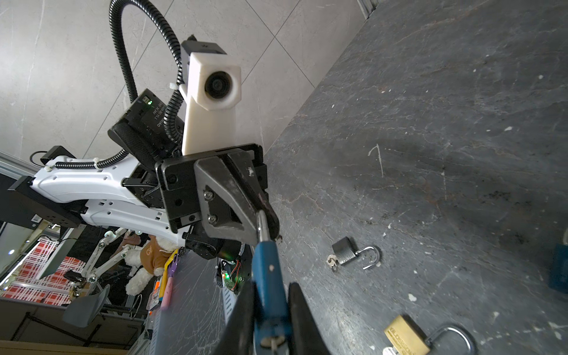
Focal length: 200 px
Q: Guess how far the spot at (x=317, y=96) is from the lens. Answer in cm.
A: 60.5 cm
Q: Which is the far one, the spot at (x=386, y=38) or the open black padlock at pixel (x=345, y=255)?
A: The spot at (x=386, y=38)
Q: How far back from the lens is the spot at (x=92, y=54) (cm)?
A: 51.2 cm
